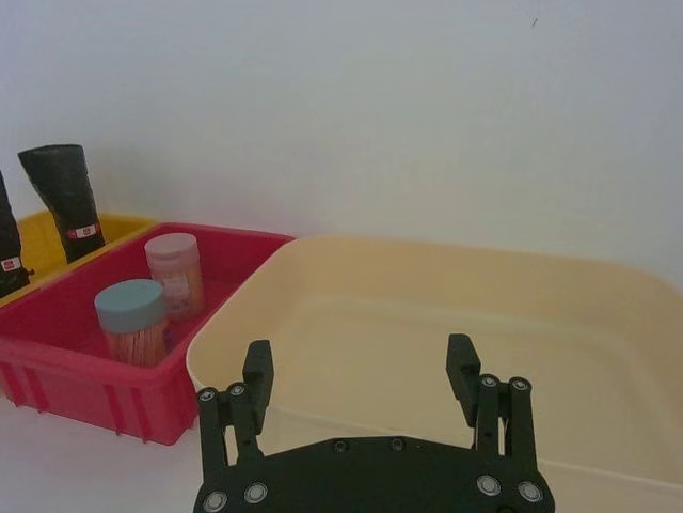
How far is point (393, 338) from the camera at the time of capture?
41.5 cm

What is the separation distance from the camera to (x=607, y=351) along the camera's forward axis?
0.372 meters

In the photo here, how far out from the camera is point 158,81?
1.468 feet

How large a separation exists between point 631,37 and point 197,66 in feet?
1.280

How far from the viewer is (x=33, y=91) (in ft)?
1.613

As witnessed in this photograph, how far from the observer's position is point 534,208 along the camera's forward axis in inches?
15.47

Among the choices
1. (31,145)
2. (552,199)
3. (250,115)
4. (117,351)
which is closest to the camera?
(117,351)

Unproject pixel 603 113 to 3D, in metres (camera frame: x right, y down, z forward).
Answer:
(0.218, -0.120, 0.349)

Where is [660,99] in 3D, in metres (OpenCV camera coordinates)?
(0.255, -0.126, 0.334)

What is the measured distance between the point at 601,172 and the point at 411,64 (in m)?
0.193

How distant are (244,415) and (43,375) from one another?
0.243 meters

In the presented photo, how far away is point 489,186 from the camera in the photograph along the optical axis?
39.7cm

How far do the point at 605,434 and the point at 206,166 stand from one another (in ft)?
1.483

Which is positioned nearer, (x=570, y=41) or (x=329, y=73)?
(x=570, y=41)

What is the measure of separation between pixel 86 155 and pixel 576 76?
1.763ft

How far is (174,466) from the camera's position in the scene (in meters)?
0.287

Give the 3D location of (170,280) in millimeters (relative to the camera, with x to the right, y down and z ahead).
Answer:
(-170, 23, 412)

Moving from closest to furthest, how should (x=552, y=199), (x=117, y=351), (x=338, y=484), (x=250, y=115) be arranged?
1. (x=338, y=484)
2. (x=117, y=351)
3. (x=552, y=199)
4. (x=250, y=115)

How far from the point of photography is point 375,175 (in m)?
0.425

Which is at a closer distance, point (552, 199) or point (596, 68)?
point (596, 68)

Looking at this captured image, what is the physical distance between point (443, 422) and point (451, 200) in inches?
8.12

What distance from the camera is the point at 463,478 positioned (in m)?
0.102
